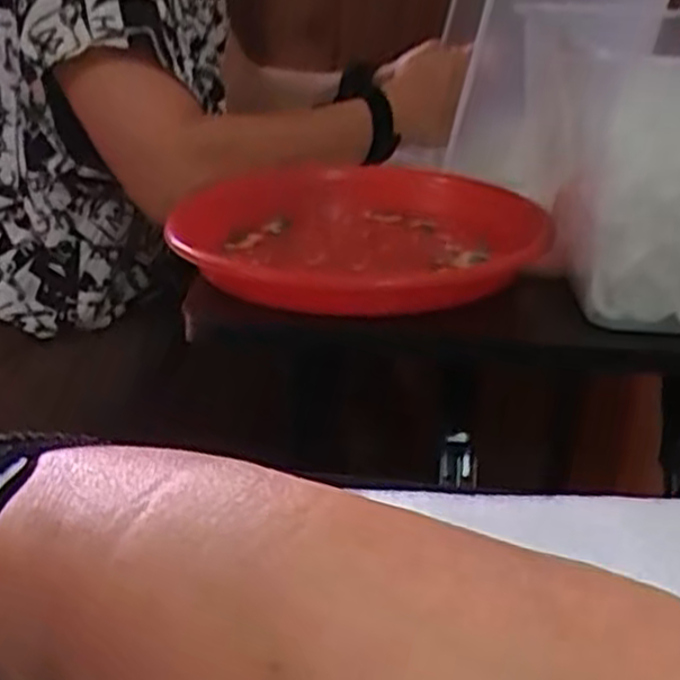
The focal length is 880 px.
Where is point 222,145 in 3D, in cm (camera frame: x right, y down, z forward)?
(-8.8, -14.5, 66.6)

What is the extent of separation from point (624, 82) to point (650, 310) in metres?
0.121

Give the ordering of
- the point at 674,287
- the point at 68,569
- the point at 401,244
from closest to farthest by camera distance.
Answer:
the point at 68,569
the point at 674,287
the point at 401,244

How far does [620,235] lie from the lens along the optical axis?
0.462 m

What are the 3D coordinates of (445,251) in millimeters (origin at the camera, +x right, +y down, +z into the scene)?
(70, -59, 592)

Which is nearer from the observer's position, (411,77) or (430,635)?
(430,635)

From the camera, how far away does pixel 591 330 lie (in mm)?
484

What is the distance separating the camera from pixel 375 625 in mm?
110

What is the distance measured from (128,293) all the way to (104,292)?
27mm

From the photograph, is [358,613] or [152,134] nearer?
[358,613]

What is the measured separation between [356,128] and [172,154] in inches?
5.68

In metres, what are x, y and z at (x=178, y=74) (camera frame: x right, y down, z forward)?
(-0.120, -0.197, 0.664)

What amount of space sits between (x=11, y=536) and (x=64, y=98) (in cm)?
61.5

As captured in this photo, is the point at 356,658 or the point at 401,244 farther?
the point at 401,244

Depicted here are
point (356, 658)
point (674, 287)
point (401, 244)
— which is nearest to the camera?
point (356, 658)

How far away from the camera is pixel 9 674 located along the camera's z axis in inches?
5.37

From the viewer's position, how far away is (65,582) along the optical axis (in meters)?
0.129

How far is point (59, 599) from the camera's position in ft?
0.421

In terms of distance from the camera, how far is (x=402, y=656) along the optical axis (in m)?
0.106

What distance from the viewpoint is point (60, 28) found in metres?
0.644

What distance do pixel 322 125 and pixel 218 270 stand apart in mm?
226

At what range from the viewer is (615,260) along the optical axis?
0.474 m
